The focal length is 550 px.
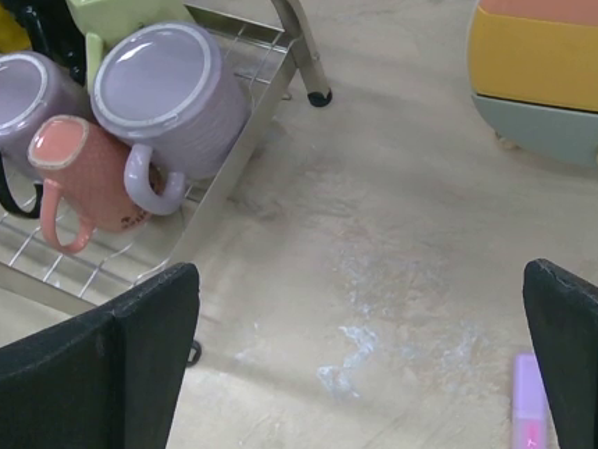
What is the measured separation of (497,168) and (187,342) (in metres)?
0.380

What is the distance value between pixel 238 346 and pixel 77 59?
0.941 feet

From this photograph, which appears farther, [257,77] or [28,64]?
[257,77]

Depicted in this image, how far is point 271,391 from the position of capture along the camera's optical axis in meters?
0.436

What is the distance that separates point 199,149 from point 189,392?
194mm

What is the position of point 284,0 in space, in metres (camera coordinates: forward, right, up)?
(0.397, -0.010, 0.163)

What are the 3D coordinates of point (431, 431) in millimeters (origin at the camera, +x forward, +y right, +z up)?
(395, 98, -153)

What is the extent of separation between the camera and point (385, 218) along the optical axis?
0.466 m

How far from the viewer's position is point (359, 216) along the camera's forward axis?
18.63 inches

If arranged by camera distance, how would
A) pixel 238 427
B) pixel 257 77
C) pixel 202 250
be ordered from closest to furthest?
pixel 238 427 → pixel 202 250 → pixel 257 77

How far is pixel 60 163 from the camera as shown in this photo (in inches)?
15.43

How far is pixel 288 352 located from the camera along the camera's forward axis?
444mm

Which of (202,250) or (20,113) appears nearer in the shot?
(20,113)

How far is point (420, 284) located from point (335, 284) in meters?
0.070

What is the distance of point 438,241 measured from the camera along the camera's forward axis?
0.447 metres

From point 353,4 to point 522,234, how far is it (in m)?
0.299

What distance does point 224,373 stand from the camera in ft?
1.480

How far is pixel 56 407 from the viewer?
0.087m

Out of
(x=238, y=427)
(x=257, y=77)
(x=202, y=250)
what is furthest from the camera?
(x=257, y=77)

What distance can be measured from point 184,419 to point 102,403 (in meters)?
0.369

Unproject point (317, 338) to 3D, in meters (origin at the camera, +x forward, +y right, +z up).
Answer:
(0.442, 0.016, -0.092)

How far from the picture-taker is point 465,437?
38.8cm

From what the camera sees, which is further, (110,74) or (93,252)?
(93,252)
